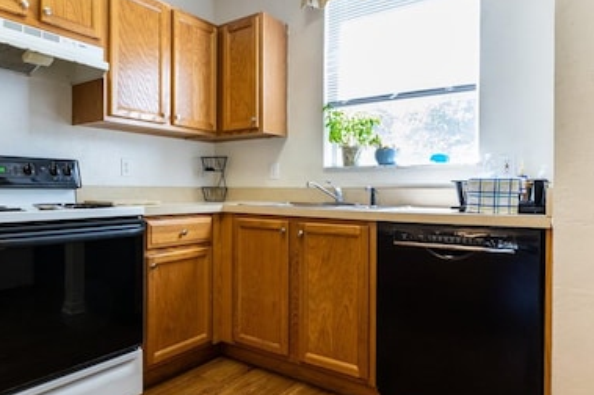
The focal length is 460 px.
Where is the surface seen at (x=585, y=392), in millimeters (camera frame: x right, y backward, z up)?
(930, -1688, -644)

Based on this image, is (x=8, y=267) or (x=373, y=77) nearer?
(x=8, y=267)

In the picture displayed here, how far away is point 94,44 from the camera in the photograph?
2.18 m

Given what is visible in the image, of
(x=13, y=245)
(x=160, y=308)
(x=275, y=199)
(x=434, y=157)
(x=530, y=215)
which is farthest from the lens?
(x=275, y=199)

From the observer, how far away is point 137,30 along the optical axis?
242 cm

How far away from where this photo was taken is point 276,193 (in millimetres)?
3145

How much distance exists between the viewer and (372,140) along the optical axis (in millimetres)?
2826

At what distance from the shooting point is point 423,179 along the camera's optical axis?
2.66 metres

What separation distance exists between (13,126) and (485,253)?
7.27 feet

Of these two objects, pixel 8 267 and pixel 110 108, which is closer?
pixel 8 267

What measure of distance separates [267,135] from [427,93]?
39.1 inches

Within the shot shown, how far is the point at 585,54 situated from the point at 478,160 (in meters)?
0.92

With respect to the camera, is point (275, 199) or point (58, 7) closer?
point (58, 7)

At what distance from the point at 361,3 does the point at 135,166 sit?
5.67ft

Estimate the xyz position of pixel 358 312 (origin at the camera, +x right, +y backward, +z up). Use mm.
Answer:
(264, -2176, -530)

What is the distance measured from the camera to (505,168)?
244 centimetres

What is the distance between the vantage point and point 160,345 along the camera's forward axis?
2.20 meters

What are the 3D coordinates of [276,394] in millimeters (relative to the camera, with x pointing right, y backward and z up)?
(-112, -2243, -960)

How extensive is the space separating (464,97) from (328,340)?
1.49 meters

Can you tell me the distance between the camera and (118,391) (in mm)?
1937

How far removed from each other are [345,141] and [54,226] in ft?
5.86

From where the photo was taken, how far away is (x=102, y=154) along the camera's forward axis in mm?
2582

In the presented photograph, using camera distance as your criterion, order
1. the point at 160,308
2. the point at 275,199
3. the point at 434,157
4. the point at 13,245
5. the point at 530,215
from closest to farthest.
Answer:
the point at 13,245
the point at 530,215
the point at 160,308
the point at 434,157
the point at 275,199
